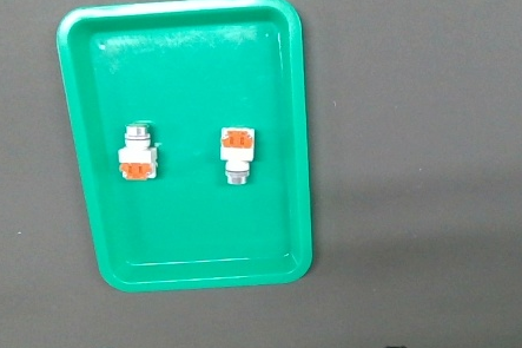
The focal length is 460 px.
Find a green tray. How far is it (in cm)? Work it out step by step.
Position in the image: (192, 67)
Endpoints: (177, 3), (196, 287)
Size in the image = √((196 - 177)² + (287 - 3)²) = 285 px
Actual size ≈ 32.7 cm
Distance = focal length × actual size / size in the image = 460 × 32.7 / 285 = 52.8 cm
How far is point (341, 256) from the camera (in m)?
0.589
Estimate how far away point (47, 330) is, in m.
0.617
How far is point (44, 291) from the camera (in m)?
0.600
